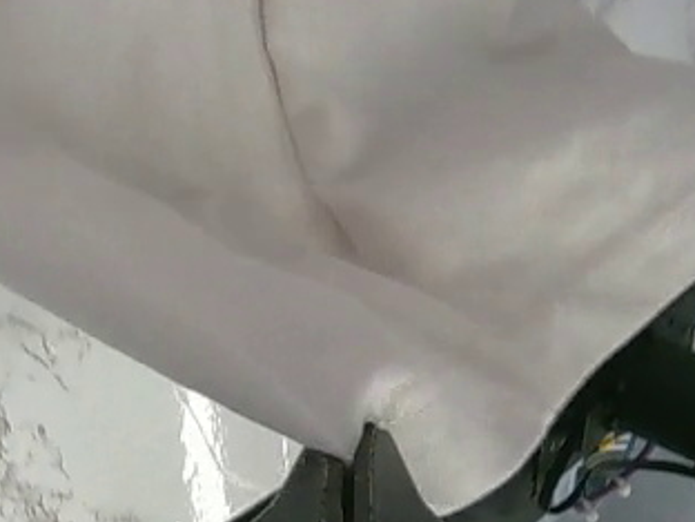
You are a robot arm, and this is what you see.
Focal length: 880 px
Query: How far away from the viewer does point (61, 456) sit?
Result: 248 mm
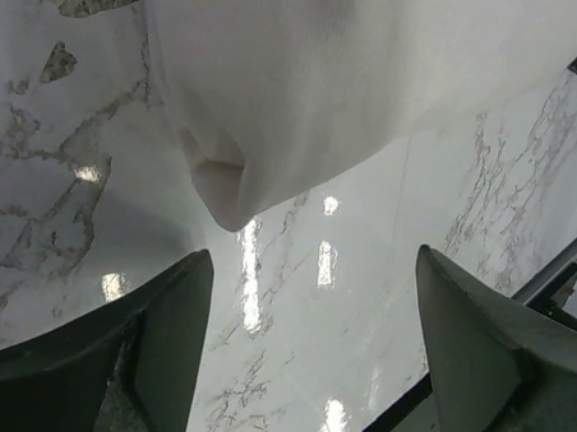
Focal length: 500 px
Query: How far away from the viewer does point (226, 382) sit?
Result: 204 mm
